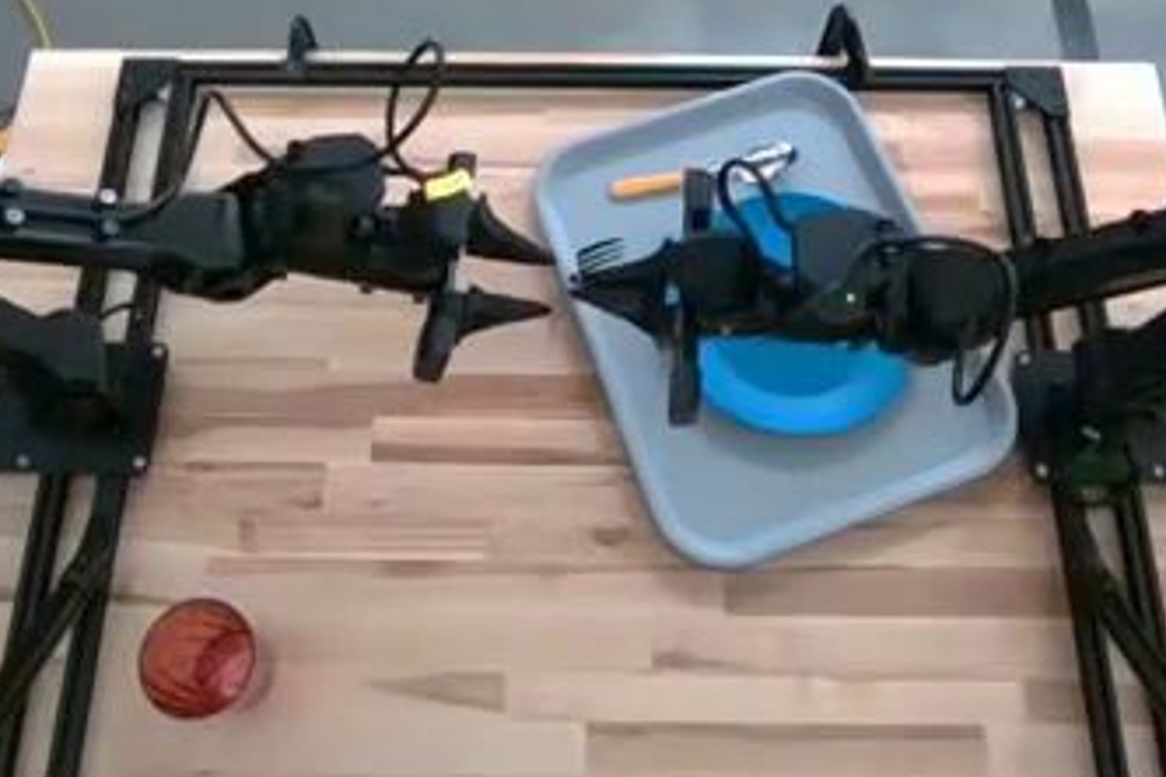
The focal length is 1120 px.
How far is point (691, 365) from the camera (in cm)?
76.2
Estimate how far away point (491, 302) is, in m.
0.852
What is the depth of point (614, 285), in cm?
81.1
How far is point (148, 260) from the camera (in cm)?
77.6
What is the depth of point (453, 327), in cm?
81.5
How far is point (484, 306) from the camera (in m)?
0.846
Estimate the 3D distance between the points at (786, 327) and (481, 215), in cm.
24.9
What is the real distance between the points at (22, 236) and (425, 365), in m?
0.280
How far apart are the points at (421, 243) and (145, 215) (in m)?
0.191
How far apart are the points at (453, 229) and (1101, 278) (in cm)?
43.1
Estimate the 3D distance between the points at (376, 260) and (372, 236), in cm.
2.0
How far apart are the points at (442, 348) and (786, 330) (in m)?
0.244
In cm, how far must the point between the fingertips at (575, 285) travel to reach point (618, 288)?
3.1
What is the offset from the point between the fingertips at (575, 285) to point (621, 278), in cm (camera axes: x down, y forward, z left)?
-0.5, -1.2, -3.3
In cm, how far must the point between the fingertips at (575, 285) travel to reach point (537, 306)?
6.3
